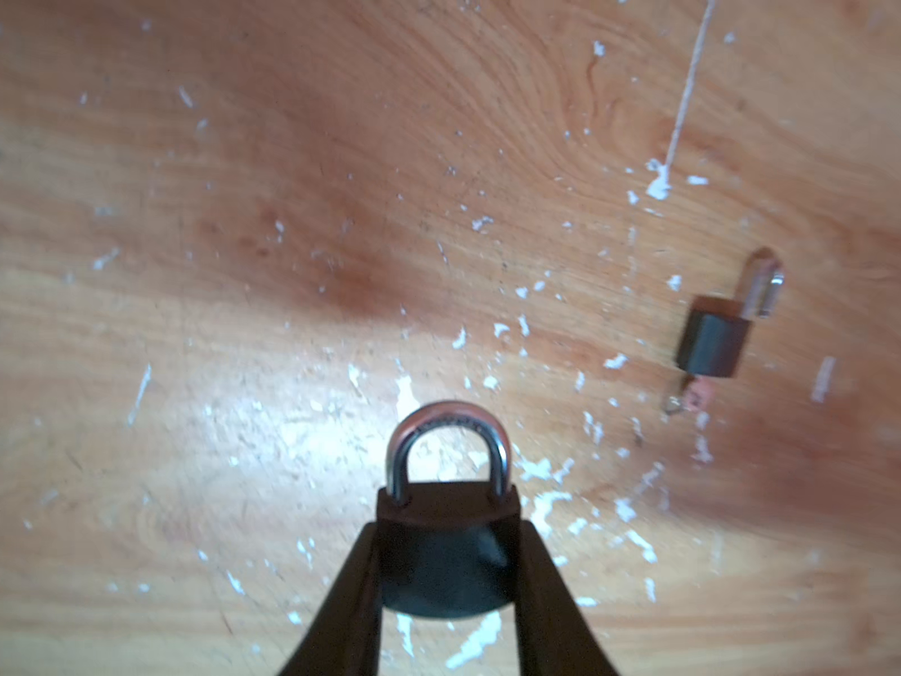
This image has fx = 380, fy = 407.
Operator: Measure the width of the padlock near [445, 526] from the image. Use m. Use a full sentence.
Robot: The real-world width of the padlock near [445, 526] is close to 0.032 m.
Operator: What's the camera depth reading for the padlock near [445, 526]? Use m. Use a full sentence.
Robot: The scene depth at the padlock near [445, 526] is 0.080 m.
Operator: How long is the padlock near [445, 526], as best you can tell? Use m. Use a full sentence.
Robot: Measured along its longest side, the padlock near [445, 526] is about 0.046 m.
